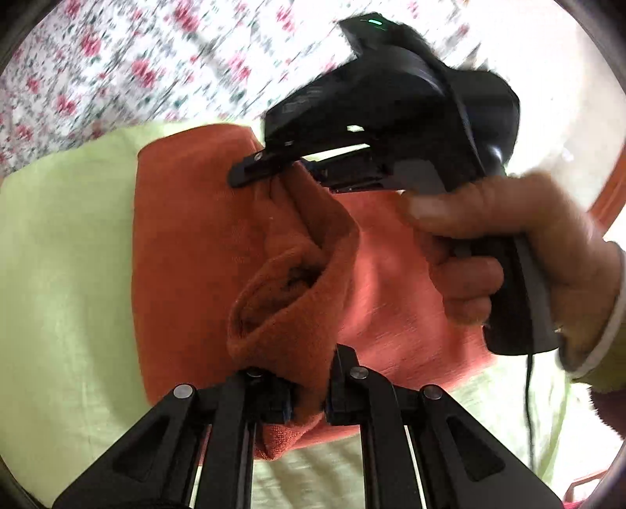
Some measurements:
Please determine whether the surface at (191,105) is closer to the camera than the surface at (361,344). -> Nope.
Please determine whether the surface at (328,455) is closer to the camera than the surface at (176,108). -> Yep.
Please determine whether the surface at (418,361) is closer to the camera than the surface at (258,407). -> Nope.
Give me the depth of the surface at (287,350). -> Roughly 7.7 cm.
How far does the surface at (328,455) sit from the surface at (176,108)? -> Just about 45.8 cm.
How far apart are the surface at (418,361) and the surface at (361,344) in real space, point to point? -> Around 5.3 cm, point to point.
